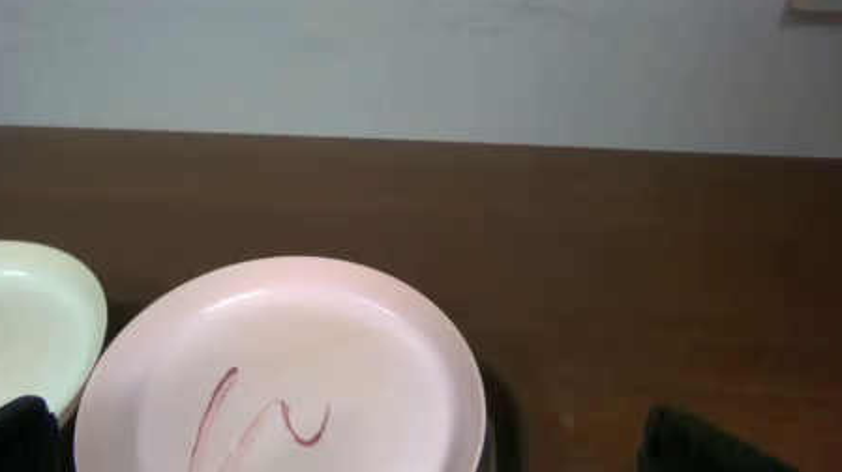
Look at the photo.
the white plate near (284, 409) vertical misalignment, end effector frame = 139 millimetres down
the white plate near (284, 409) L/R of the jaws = Left
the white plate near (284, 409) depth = 292 millimetres
